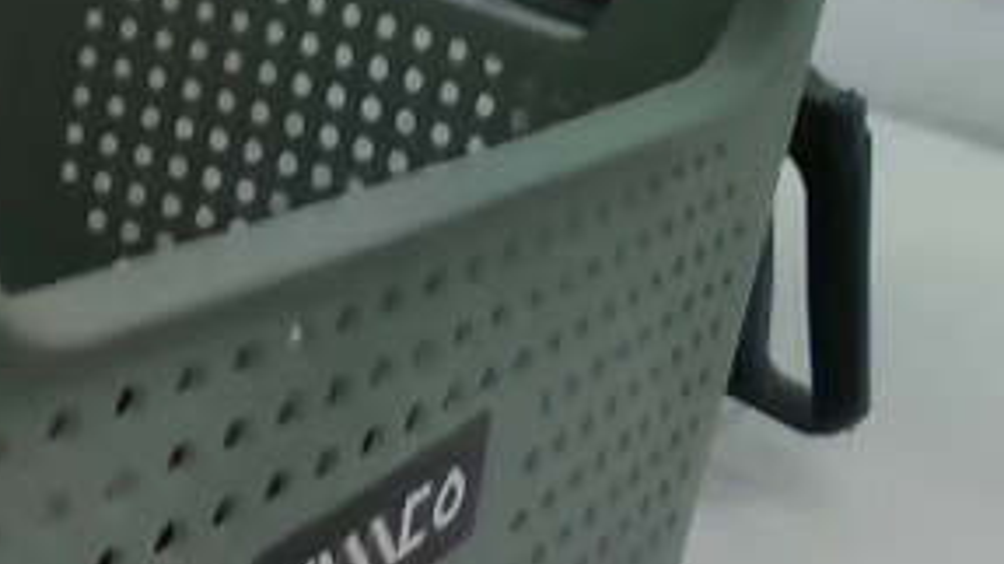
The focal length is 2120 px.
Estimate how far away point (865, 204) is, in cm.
56.2
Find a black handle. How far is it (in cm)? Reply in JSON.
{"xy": [827, 404], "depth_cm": 56.6}
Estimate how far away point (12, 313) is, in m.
0.211
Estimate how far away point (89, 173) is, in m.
0.541
